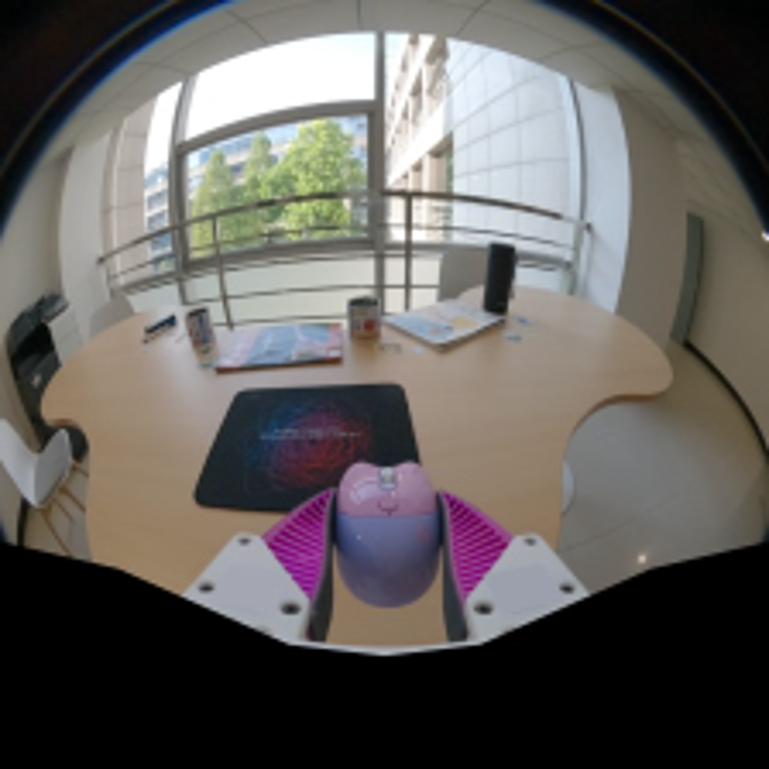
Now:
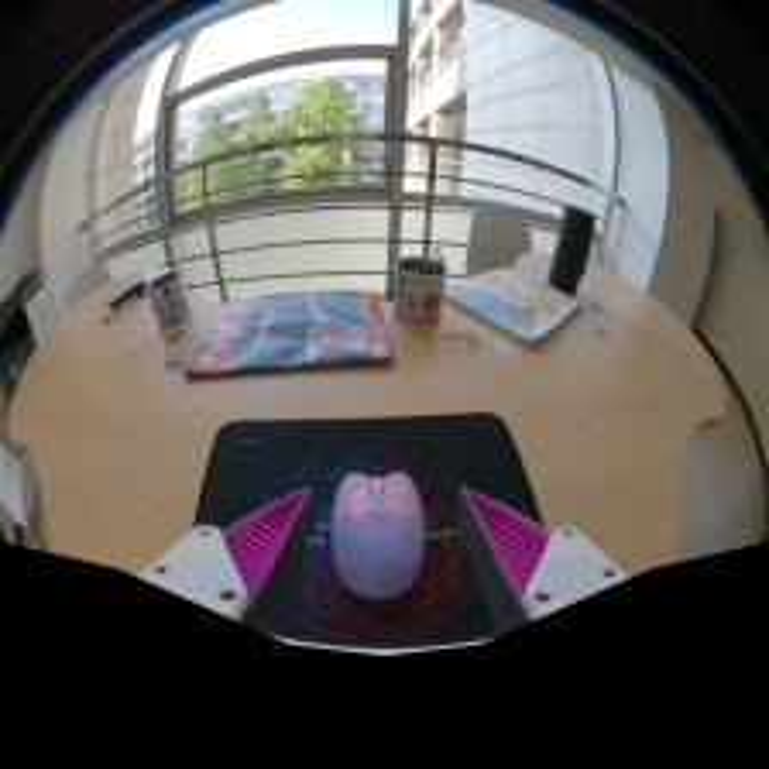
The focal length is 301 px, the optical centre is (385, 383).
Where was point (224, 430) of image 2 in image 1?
[239, 395]
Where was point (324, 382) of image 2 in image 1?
[299, 371]
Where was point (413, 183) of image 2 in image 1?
[394, 233]
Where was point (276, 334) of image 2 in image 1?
[274, 347]
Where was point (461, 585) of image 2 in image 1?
[355, 457]
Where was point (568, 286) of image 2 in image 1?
[497, 308]
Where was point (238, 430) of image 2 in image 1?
[246, 393]
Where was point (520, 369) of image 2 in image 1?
[427, 361]
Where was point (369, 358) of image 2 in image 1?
[327, 358]
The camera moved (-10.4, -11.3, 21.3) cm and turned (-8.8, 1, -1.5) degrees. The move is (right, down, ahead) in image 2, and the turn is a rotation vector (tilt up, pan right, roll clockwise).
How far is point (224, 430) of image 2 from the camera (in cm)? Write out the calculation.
Match in image 1: (239, 395)
Lens distortion: too large to triangulate
Depth by eye: about 27.8 cm
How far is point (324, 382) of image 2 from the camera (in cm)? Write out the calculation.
Match in image 1: (299, 371)
Lens distortion: small
Without the rotation = (299, 371) rotated by (8.8, -1, 1.5) degrees = (293, 321)
Shift in y = 321 - 382 = -61 px
Pixels from centre = 321 - 383 = -62 px
Depth = (focal length * move down - pixels from centre * move ahead) / shift = (301 * (-11.3) - (-62) * 21.3) / (-61) = (-3401.3 - (-1320.6)) / (-61) = -2080.7 / (-61) = 34.1 cm
